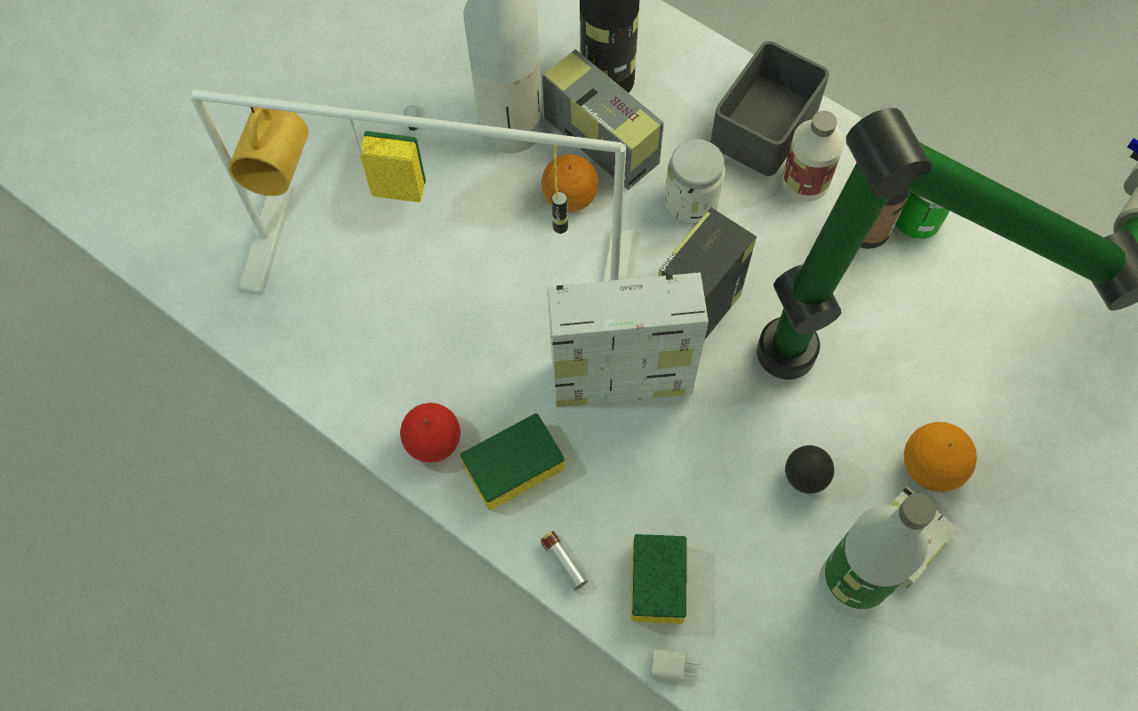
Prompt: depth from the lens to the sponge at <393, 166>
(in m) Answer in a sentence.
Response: Looking through the camera, the sponge at <393, 166> is about 1.33 metres away.

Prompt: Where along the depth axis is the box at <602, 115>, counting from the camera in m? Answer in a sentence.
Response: The range from the camera to the box at <602, 115> is 1.51 metres.

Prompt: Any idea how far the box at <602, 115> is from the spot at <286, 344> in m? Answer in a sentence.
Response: The box at <602, 115> and the spot at <286, 344> sit about 0.49 metres from each other.

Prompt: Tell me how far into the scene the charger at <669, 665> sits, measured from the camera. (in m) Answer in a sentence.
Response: From the lens, the charger at <669, 665> is about 1.31 metres away.

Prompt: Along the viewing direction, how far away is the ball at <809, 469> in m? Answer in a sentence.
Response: In camera coordinates, the ball at <809, 469> has a depth of 1.36 metres.

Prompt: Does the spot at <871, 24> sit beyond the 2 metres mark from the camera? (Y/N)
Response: Y

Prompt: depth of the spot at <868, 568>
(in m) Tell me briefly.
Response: The depth at the spot at <868, 568> is 1.18 metres.

